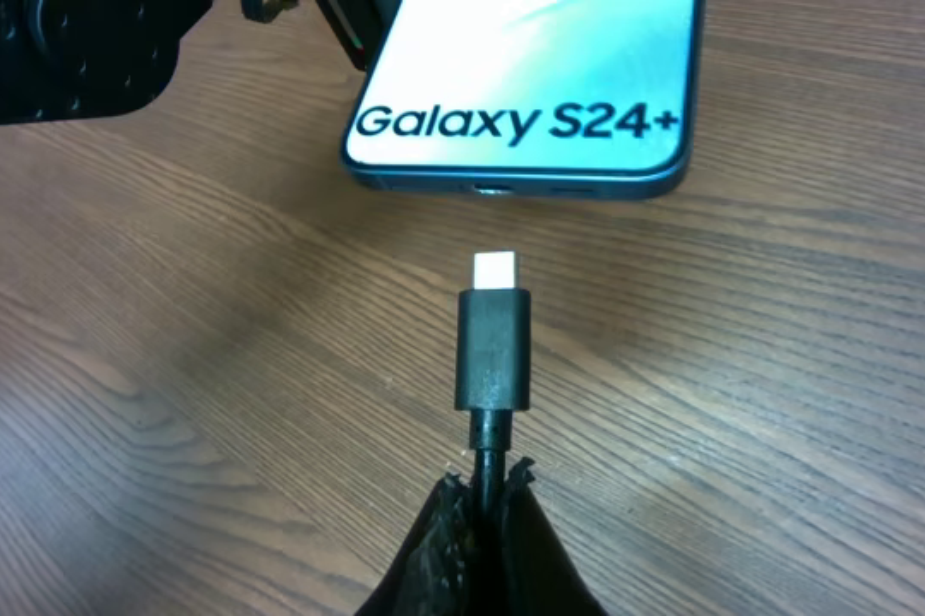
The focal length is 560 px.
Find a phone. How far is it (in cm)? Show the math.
Pixel: (526, 100)
Endpoints: (358, 99), (696, 99)
Size in pixels = 696 - 358 = 338 px
True size ≈ 7.4 cm
Distance from the camera = focal length × true size / size in pixels = 560 × 7.4 / 338 = 12.3 cm
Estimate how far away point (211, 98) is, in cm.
48.8
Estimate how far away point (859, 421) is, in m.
0.254
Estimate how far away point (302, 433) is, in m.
0.346
